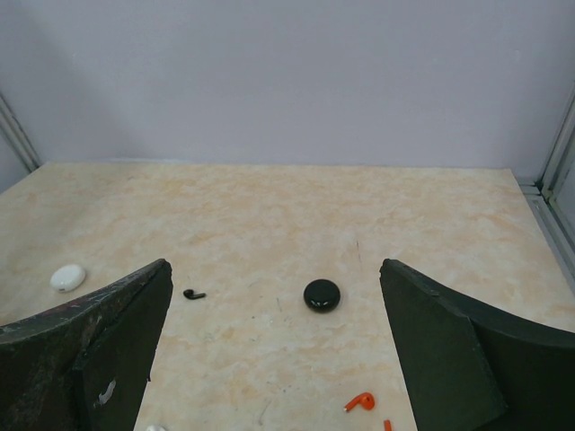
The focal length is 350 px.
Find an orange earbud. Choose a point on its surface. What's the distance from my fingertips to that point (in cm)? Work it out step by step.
Where the fingertips would meet: at (278, 266), depth ≈ 14.9 cm
Orange earbud: at (364, 399), depth ≈ 36.1 cm
Ahead = object depth − fingertip depth = 36.1 − 14.9 = 21.2 cm
Right of the fingertips ≈ 8.3 cm
Down from the fingertips ≈ 16.6 cm
Total distance = √(ahead² + right² + down²) = √(21.2² + 8.3² + 16.6²) = 28.2 cm
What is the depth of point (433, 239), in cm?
54.4
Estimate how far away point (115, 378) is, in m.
0.097
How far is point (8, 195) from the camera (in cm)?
80.8
